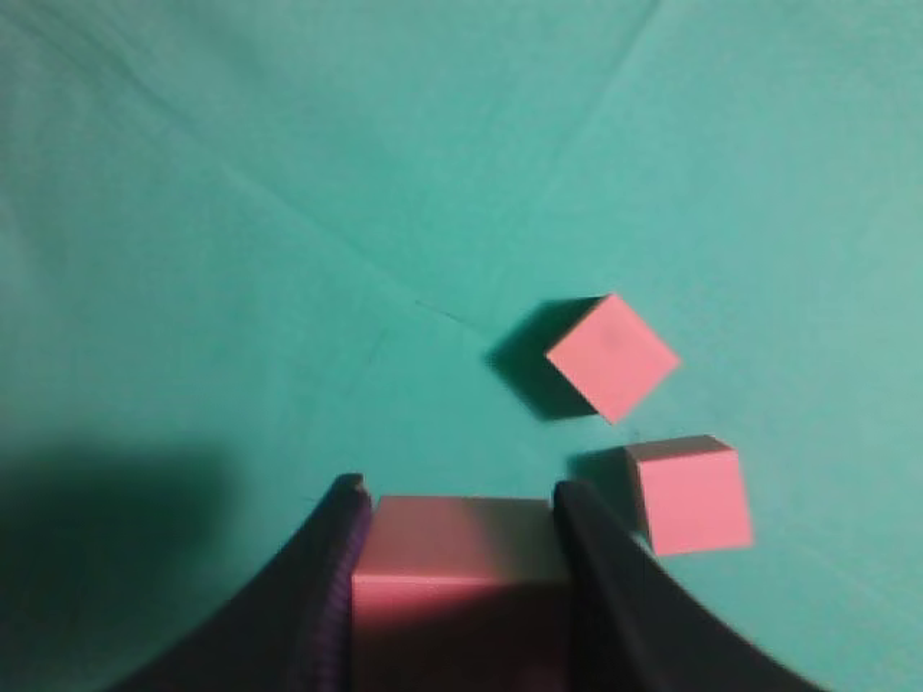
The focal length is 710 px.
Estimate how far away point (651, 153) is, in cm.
24.4
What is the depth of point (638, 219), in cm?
24.5
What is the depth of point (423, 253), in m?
0.253
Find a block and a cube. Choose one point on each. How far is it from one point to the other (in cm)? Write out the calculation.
Block: at (610, 356), depth: about 22.8 cm
Cube: at (687, 476), depth: about 22.3 cm
Difference in the image plane: about 4.4 cm
Depth difference = 22.8 - 22.3 = 0.5 cm
Distance = sqrt(difference in the image plane^2 + depth difference^2) = sqrt(4.4^2 + 0.5^2) = 4.4 cm
